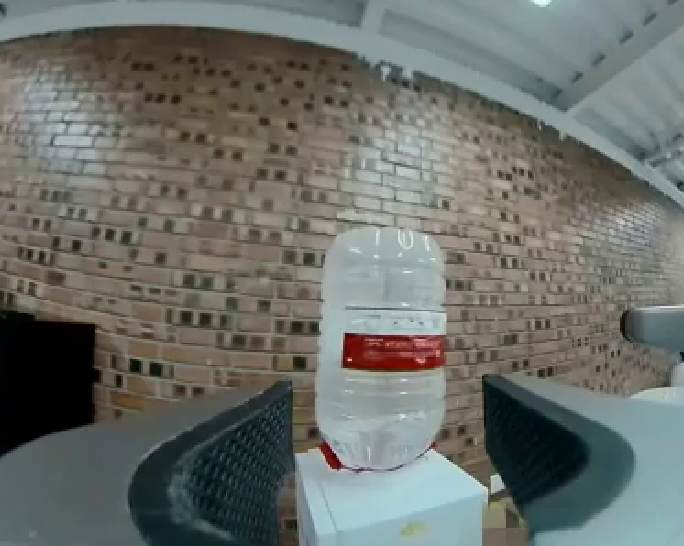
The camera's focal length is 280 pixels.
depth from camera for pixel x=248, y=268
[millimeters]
It's about 953 mm away.

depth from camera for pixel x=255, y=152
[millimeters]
It's about 1015 mm away.

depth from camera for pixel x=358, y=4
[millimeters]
It's about 1219 mm away.

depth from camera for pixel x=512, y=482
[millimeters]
It's about 68 mm away.

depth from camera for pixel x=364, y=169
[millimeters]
It's about 1095 mm away.

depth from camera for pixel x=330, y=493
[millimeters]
It's about 396 mm away.

